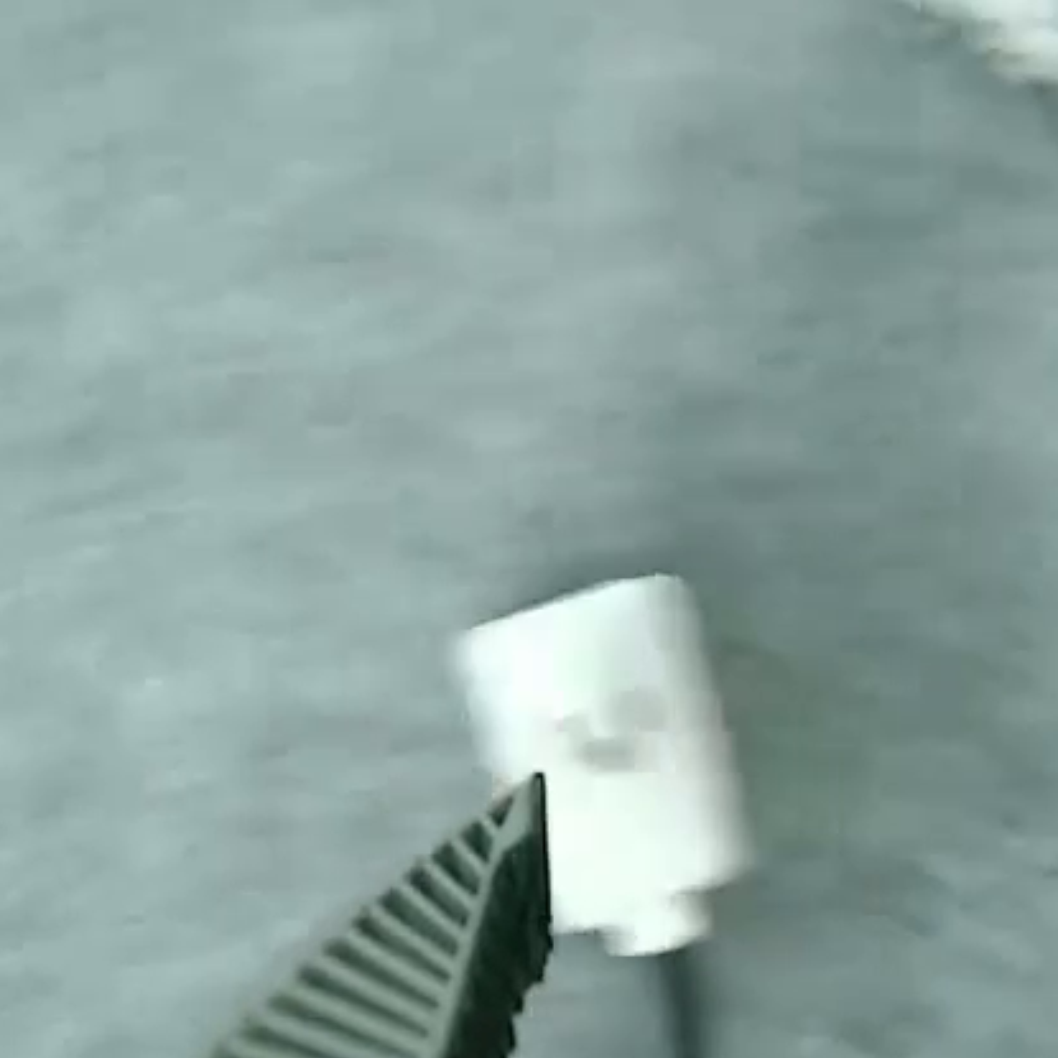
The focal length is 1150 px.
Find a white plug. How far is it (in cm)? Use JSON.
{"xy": [592, 697], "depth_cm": 17.5}
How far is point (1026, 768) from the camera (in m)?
0.20
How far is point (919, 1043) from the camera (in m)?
0.20
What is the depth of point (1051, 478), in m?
0.21
